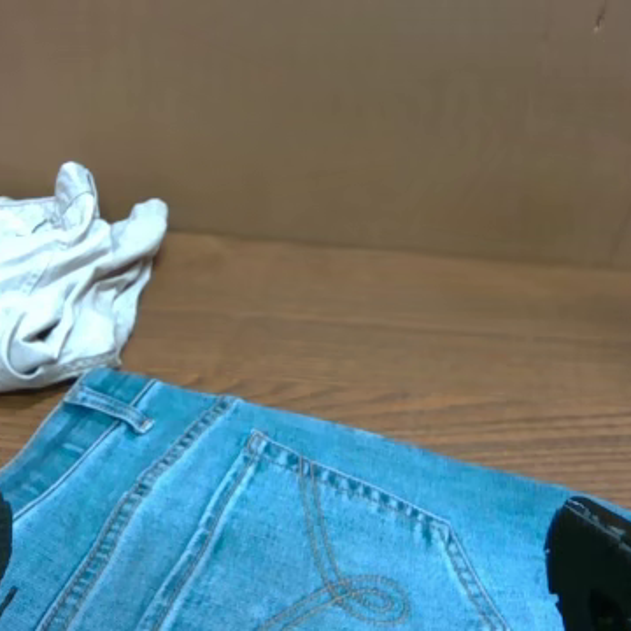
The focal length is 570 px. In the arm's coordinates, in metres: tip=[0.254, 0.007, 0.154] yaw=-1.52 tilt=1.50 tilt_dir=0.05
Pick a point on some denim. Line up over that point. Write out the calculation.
Denim: pixel (221, 514)
Spot straight below the gripper: below the picture
Offset right in the picture ≈ -0.017 m
Offset up in the picture ≈ 0.121 m
Picture right, in the arm's axes = (cos(yaw), sin(yaw)) = (cos(-1.52), sin(-1.52)) = (0.051, -0.999)
Picture up, in the arm's axes = (-sin(yaw), cos(yaw)) = (0.999, 0.051)
Move = offset right · picture right + offset up · picture up = -0.017 · (0.051, -0.999) + 0.121 · (0.999, 0.051) = (0.120, 0.023) m
Goal = tip + move = (0.254, 0.007) + (0.120, 0.023) = (0.374, 0.030) m
Distance to move = √(0.120² + 0.023²) = 0.122 m
Already lined up (within 0.02 m)? 0.122 ≥ 0.02, so no
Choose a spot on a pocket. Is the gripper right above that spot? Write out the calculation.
Pocket: pixel (314, 554)
Spot straight below the gripper: below the picture
Offset right in the picture ≈ 0.027 m
Offset up in the picture ≈ 0.107 m
Picture right, in the arm's axes = (cos(yaw), sin(yaw)) = (cos(-1.52), sin(-1.52)) = (0.051, -0.999)
Picture up, in the arm's axes = (-sin(yaw), cos(yaw)) = (0.999, 0.051)
Move = offset right · picture right + offset up · picture up = 0.027 · (0.051, -0.999) + 0.107 · (0.999, 0.051) = (0.108, -0.022) m
Goal = tip + move = (0.254, 0.007) + (0.108, -0.022) = (0.362, -0.015) m
Distance to move = √(0.108² + (-0.022)²) = 0.110 m
Lined up (within 0.02 m)? 0.110 ≥ 0.02, so no
